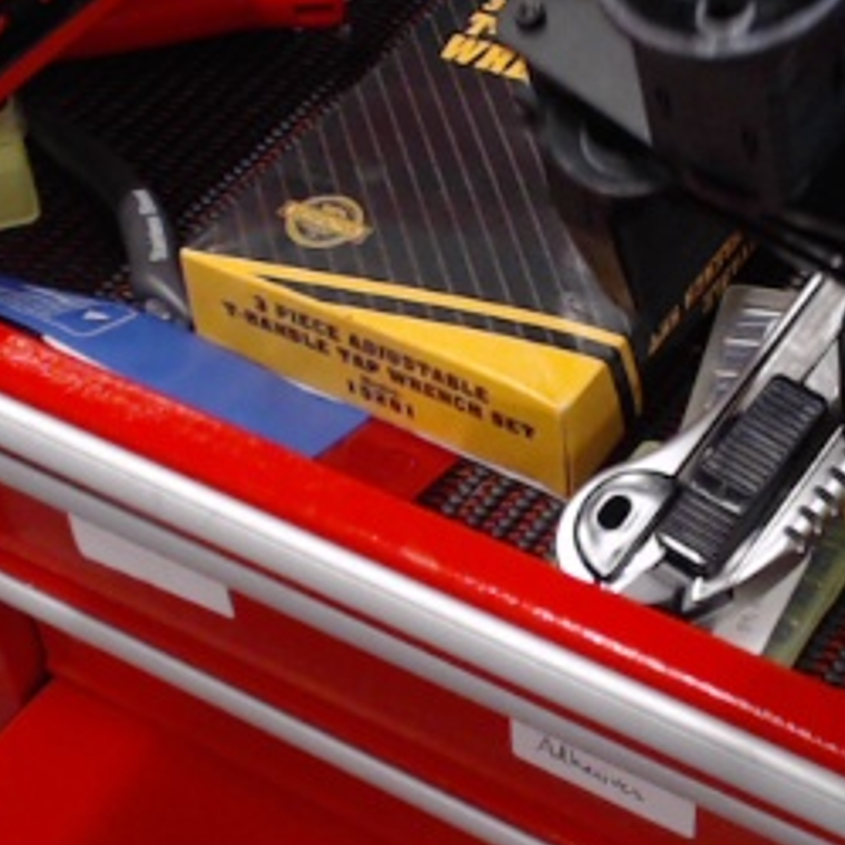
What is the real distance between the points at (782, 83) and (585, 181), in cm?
6.3
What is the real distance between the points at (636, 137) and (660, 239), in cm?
3.2
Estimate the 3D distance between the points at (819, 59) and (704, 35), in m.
0.027
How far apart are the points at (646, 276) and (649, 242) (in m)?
0.008
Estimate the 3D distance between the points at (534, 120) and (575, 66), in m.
0.030
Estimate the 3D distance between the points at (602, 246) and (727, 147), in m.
0.056
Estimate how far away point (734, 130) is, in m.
0.312
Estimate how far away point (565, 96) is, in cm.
35.1
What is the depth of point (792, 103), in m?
0.301
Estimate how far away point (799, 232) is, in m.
0.340
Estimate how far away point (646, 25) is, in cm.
28.5
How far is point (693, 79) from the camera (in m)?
0.307
